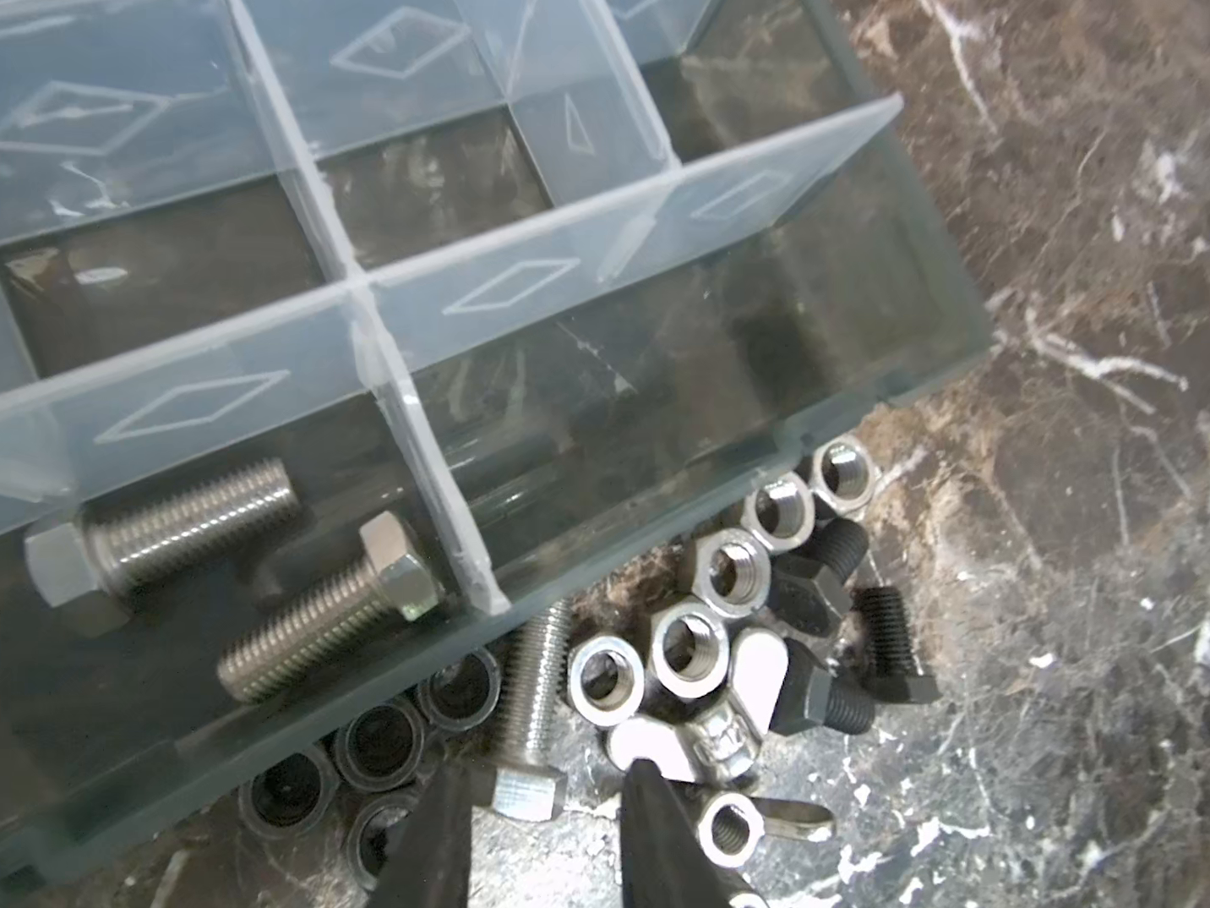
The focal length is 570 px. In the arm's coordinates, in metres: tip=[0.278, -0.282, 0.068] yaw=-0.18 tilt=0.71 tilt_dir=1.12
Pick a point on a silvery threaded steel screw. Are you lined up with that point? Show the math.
Silvery threaded steel screw: pixel (537, 653)
Where the gripper would land if lowered vertically: (499, 739)
Offset right in the image ≈ 0.010 m
Offset up in the image ≈ 0.019 m
Image right, in the arm's axes = (cos(yaw), sin(yaw)) = (cos(-0.18), sin(-0.18)) = (0.984, -0.179)
Image up, in the arm's axes = (-sin(yaw), cos(yaw)) = (0.179, 0.984)
Move = offset right * image right + offset up * image up = 0.010 * (0.984, -0.179) + 0.019 * (0.179, 0.984) = (0.013, 0.017) m
Target = tip + move = (0.278, -0.282) + (0.013, 0.017) = (0.291, -0.265) m
Length of the move = sqrt(0.013^2 + 0.017^2) = 0.021 m
Lined up (within 0.02 m)? 0.021 >= 0.02, so no
